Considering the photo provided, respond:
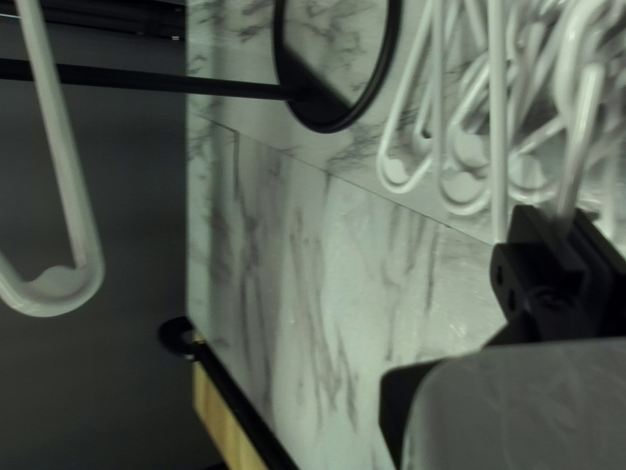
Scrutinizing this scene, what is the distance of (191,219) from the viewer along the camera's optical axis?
2.241 ft

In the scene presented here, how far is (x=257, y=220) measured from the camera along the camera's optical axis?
1.662 feet

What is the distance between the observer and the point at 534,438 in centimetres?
6.5

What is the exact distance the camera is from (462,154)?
224 mm

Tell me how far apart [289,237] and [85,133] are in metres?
0.411

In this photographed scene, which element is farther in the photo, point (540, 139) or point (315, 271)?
point (315, 271)

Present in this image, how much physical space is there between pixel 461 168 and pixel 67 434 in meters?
0.843

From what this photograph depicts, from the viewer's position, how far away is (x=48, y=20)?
638 mm

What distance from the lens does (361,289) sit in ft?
1.183

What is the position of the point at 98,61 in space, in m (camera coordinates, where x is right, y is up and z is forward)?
(-0.288, 0.235, 0.682)

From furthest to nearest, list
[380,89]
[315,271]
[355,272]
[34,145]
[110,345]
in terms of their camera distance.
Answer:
1. [110,345]
2. [34,145]
3. [315,271]
4. [355,272]
5. [380,89]

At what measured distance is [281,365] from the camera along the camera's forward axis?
1.624 ft

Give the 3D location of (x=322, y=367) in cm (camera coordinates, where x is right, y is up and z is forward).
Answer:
(0.9, -11.7, 42.3)

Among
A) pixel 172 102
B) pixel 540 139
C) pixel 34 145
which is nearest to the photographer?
pixel 540 139

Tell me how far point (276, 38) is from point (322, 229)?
17.1 centimetres

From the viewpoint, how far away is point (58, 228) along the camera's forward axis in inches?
28.35

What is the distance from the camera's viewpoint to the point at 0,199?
677mm

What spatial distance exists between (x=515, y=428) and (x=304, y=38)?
0.379m

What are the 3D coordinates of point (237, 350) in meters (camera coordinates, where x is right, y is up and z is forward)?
(-0.092, -0.142, 0.595)

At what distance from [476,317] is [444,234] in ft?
0.172

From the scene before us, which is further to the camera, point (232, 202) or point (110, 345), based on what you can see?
point (110, 345)

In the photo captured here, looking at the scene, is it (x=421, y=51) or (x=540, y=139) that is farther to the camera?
(x=421, y=51)

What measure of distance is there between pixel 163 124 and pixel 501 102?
2.177ft
